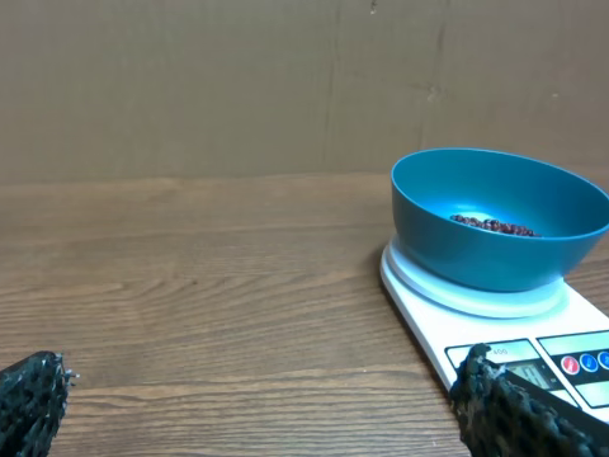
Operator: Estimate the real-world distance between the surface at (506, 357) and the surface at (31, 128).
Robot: 0.603m
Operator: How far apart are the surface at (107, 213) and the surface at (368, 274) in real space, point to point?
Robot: 0.320m
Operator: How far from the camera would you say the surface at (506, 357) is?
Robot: 0.300m
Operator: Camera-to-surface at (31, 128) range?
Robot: 0.525m
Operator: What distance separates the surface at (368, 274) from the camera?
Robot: 0.408m
